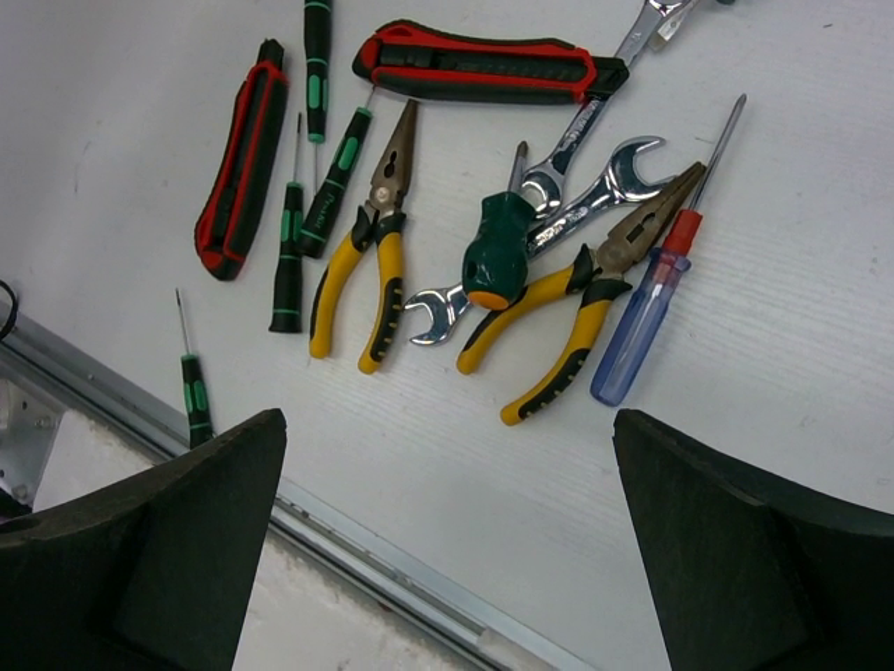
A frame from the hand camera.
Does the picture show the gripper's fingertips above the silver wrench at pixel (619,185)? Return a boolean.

False.

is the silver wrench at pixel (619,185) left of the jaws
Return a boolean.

False

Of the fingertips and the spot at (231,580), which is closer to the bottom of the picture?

The spot at (231,580).

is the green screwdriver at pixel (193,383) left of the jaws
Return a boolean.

True

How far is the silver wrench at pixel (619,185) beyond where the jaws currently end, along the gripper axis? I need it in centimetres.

16.6 centimetres.

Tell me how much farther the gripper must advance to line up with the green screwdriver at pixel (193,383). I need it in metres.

0.145 metres.

